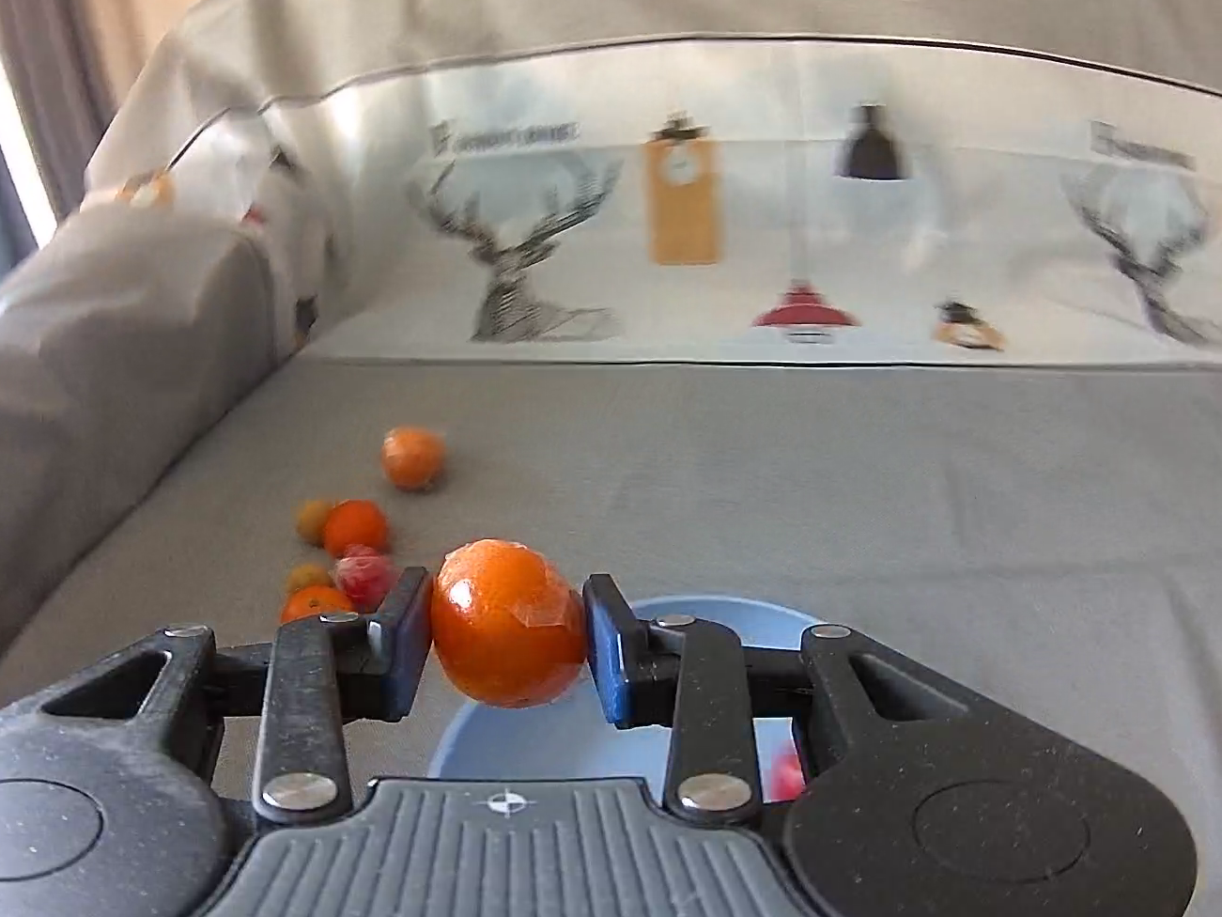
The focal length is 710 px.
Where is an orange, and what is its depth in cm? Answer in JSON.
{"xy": [507, 621], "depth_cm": 12.6}
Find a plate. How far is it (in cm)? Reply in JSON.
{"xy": [564, 739], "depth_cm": 27.1}
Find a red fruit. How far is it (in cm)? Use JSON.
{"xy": [372, 566], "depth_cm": 34.9}
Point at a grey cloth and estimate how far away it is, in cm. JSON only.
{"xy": [137, 329], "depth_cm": 42.0}
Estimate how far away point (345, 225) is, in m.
0.639
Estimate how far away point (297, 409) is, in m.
0.533
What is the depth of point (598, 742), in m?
0.270
